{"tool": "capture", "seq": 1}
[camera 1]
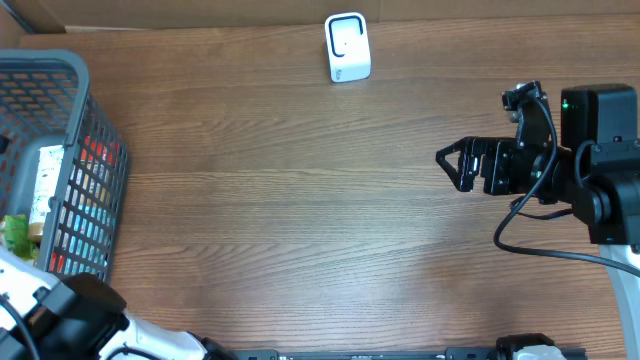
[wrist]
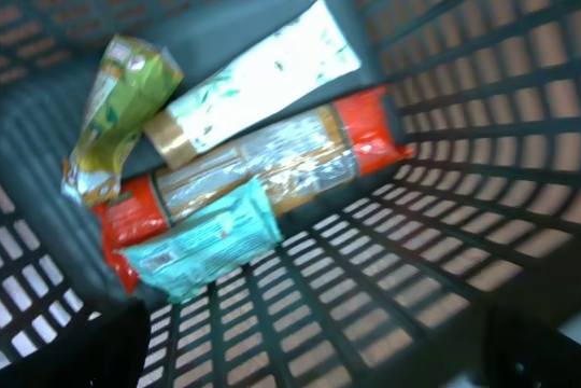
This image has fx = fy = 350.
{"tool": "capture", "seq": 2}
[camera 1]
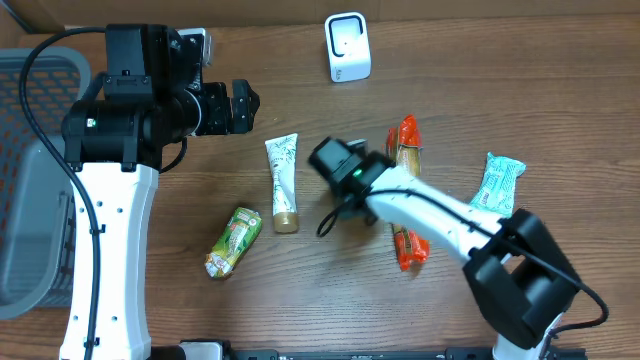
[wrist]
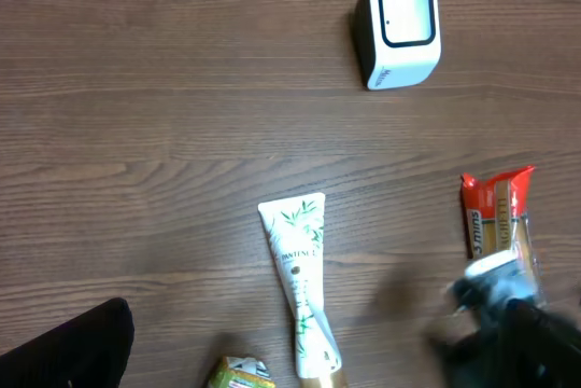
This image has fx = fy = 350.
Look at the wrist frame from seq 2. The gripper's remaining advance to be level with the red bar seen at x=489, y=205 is 0.291 metres.
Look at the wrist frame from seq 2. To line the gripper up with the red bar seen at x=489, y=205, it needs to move 0.210 metres to the right.
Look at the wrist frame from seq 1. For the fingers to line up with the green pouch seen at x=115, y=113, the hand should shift 0.150 metres to the left.
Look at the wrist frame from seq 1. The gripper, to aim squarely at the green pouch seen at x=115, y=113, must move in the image up.
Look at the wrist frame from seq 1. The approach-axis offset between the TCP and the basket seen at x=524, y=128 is 0.170 metres.
